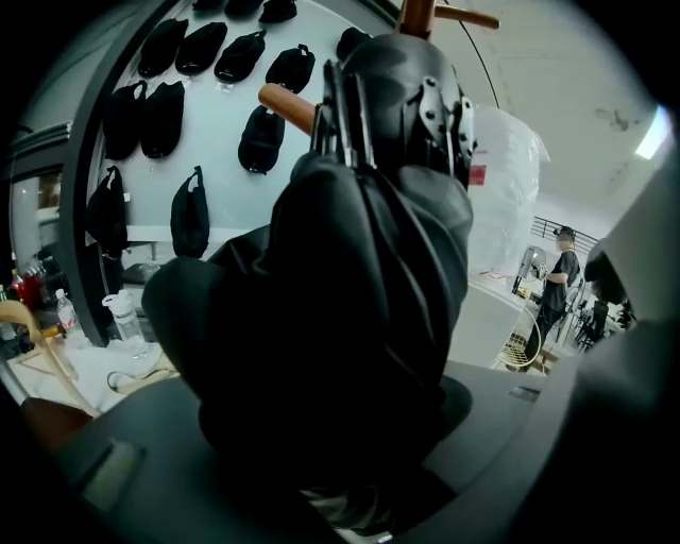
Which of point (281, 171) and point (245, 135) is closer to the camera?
point (245, 135)

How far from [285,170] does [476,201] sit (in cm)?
59.8

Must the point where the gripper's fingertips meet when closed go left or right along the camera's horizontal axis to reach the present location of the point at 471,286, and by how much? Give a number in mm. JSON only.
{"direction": "right", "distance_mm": 275}

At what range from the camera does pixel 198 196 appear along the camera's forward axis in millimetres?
359

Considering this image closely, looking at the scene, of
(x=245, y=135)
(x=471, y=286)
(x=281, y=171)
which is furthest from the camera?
(x=281, y=171)

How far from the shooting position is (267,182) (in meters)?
0.492

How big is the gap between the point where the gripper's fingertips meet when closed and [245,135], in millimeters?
595

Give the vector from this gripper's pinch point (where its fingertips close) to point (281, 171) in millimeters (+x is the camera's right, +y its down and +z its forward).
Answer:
(-223, -411, 392)

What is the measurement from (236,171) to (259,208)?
0.151 meters

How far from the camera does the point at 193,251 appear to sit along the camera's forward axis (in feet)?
1.270

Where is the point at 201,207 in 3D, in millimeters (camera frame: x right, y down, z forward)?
(-417, -189, 371)

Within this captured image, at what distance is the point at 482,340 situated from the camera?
0.261 metres

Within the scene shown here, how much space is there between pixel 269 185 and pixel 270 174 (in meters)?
0.038

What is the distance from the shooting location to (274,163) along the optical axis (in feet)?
1.542

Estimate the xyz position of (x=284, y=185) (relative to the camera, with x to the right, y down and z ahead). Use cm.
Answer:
(-20.7, -31.3, 52.8)

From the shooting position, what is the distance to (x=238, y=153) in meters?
0.395

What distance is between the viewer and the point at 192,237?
367 millimetres

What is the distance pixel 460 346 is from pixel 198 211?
2.554ft

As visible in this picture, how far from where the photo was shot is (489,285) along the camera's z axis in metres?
0.295

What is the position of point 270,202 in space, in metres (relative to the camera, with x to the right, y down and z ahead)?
(-0.254, -0.247, 0.525)

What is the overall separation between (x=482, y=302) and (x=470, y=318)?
0.045 meters

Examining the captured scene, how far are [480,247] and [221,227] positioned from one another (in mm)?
754

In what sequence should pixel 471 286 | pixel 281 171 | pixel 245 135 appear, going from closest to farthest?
pixel 471 286, pixel 245 135, pixel 281 171

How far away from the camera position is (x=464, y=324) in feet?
0.974
